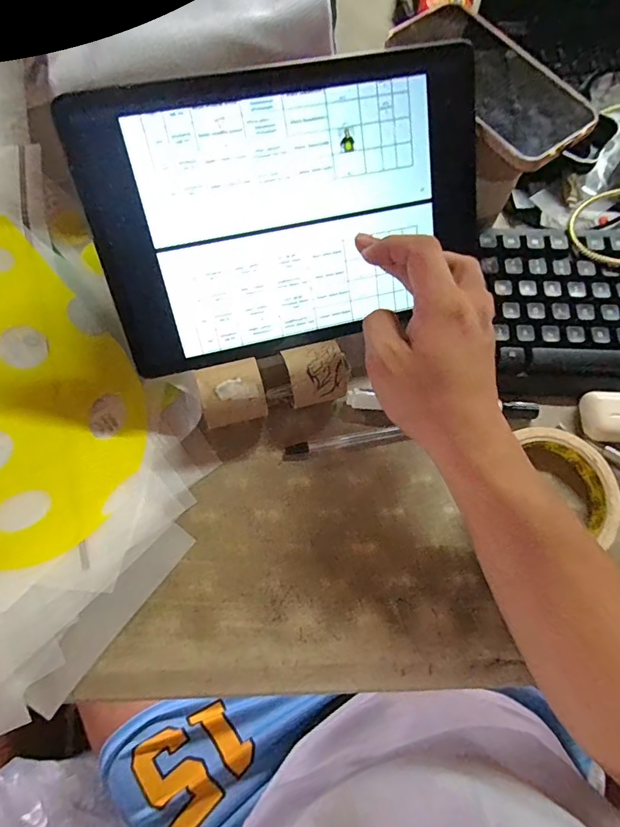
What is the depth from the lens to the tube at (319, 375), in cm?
33.8
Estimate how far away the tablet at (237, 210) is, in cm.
29.9
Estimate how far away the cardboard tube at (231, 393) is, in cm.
33.0
